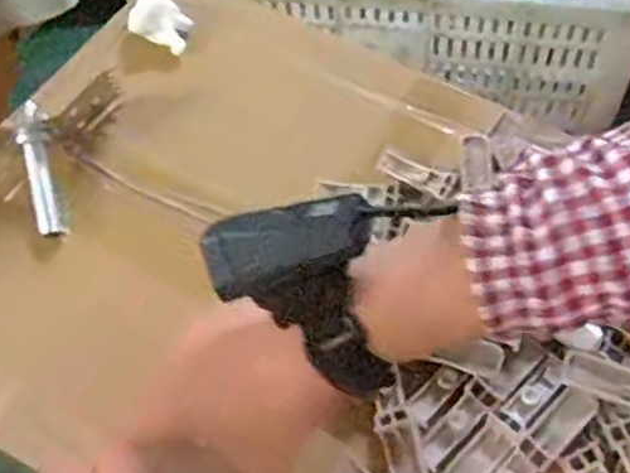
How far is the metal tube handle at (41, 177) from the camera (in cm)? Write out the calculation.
Edge pixels: (27, 100), (52, 239)
True span ≈ 9.4 cm
Apparent span = √((52 − 27)² + (239 − 100)²) = 141 px
Focal length ≈ 760 px
Depth = focal length × true span / apparent span = 760 × 9.4 / 141 = 50.7 cm
